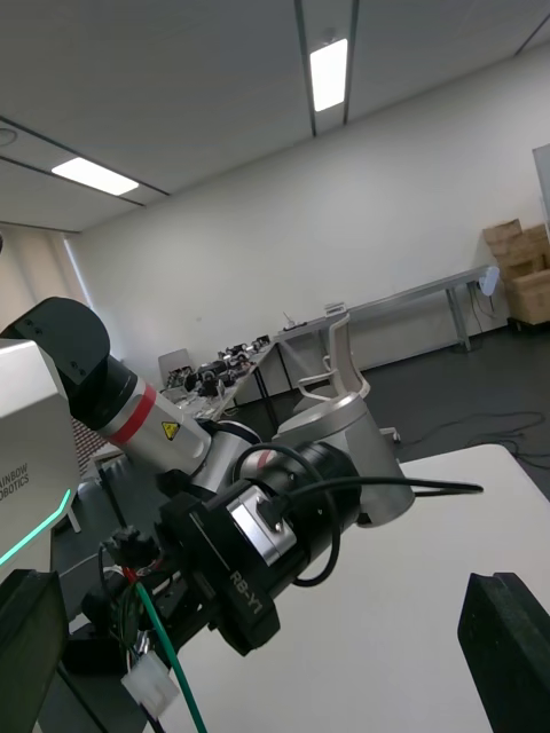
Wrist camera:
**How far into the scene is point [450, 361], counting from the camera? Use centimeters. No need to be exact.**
452 centimeters

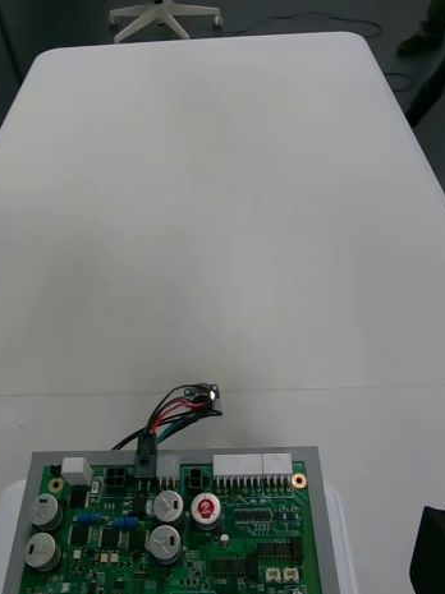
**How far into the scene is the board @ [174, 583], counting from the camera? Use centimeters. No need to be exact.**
29 centimeters

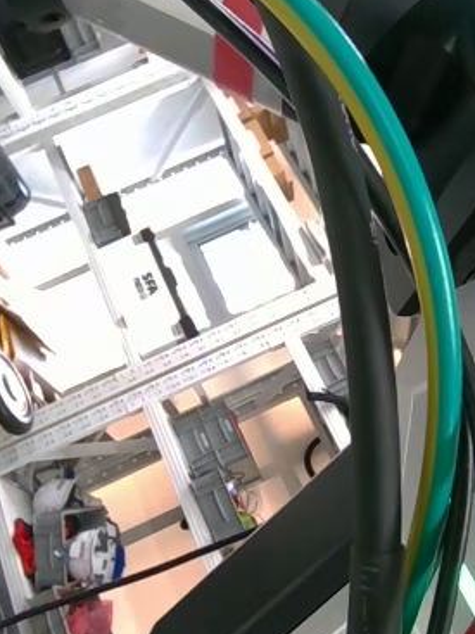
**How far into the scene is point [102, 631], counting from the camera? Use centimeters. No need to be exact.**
263 centimeters

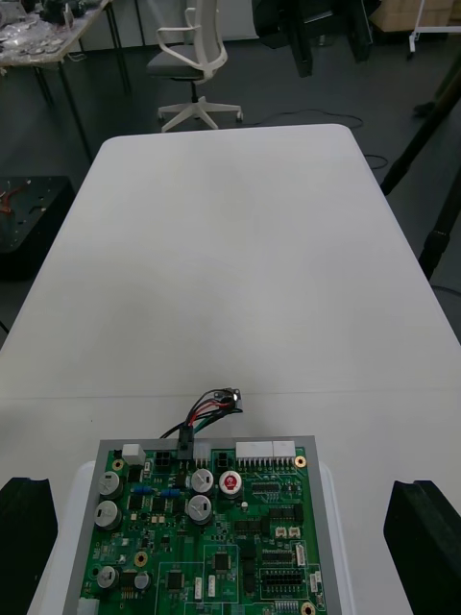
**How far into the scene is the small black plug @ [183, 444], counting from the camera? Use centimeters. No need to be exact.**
32 centimeters

